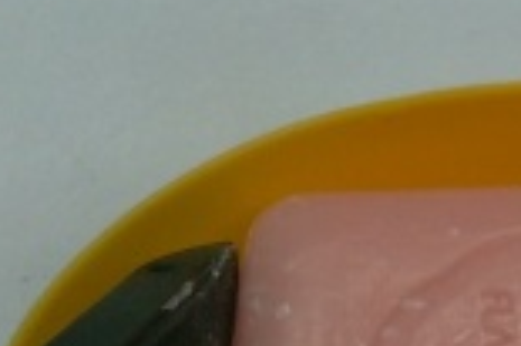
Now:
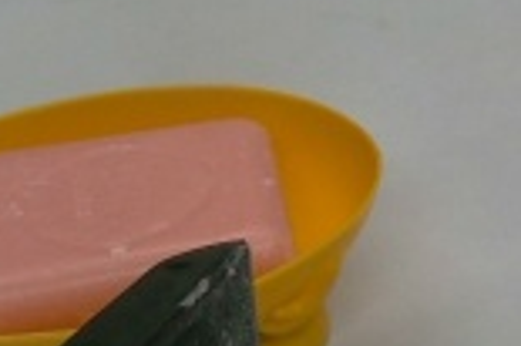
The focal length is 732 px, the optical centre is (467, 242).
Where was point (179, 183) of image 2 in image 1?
out of view
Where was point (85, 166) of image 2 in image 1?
[496, 276]
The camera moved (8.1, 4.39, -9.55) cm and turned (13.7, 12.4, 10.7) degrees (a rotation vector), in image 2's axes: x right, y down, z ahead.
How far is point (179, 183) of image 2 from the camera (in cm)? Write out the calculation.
In image 1: out of view, so can't triangulate
Estimated depth ≈ 17.7 cm
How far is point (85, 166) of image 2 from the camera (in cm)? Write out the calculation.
In image 1: (496, 276)
Lens distortion: small
Without the rotation = (496, 276) rotated by (-13.7, -12.4, -10.7) degrees = (358, 467)
Parallax in y = 467 − 166 = 301 px
Pixels from centre = 467 − 242 = 225 px
Depth = (focal length × move down − pixels from centre × move ahead) / parallax = (732 × 4.39 − 225 × (-9.55)) / 301 = (3213.48 − (-2148.75)) / 301 = 5362.23 / 301 = 17.8 cm
